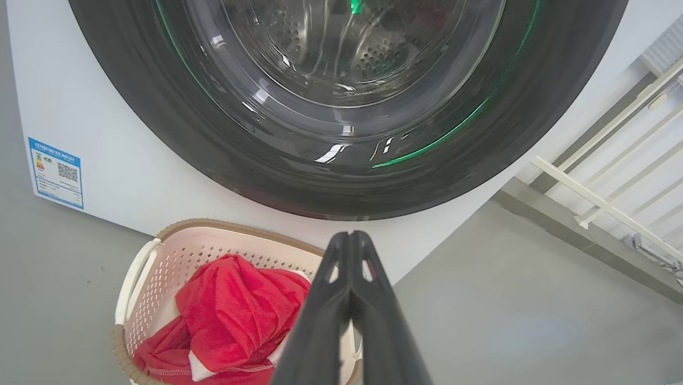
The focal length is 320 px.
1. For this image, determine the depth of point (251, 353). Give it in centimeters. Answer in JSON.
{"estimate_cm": 38.9}
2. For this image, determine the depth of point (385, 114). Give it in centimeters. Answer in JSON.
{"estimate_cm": 40.8}
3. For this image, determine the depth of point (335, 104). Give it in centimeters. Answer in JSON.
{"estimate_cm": 41.3}
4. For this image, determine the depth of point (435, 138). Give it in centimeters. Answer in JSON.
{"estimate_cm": 39.3}
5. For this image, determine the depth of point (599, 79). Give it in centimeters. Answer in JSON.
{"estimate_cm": 31.4}
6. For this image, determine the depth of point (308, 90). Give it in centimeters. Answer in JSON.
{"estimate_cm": 40.8}
